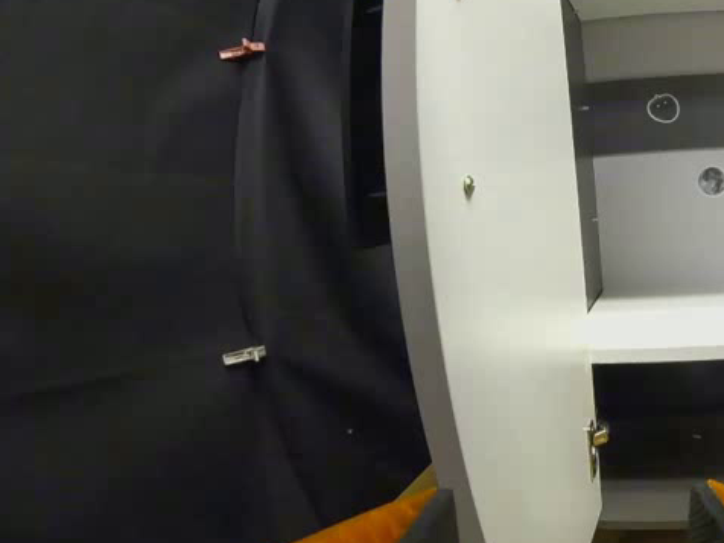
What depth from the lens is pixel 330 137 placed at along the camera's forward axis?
1024 mm

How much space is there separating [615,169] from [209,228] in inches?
30.49

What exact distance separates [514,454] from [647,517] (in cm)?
27.6

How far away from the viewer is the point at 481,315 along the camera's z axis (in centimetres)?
19.2

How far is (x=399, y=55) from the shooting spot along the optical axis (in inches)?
6.12

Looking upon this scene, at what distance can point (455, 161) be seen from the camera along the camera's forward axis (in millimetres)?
177

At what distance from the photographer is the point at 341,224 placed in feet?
3.42

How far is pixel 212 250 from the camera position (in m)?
0.98

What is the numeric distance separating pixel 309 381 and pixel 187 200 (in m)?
0.51

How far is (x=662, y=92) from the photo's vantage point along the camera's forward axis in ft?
1.71

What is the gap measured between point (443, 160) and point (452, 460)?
126 mm

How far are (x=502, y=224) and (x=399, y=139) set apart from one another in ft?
0.27

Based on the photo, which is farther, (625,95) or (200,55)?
(200,55)

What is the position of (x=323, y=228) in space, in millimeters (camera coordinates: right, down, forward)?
(-88, -102, 1061)

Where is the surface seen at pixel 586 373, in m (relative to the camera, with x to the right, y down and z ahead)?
(0.178, 0.097, 0.358)

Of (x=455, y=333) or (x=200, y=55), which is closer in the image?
(x=455, y=333)

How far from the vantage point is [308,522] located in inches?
39.89

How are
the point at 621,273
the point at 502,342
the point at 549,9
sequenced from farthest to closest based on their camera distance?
the point at 621,273 → the point at 549,9 → the point at 502,342

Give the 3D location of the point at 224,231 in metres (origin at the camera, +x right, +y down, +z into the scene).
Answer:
(-0.300, -0.089, 1.007)

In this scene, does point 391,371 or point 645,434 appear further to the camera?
point 391,371

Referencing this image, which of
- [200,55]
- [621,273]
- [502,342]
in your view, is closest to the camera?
[502,342]

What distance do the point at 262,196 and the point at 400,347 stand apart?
470mm

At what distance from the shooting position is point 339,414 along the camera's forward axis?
111.1 cm
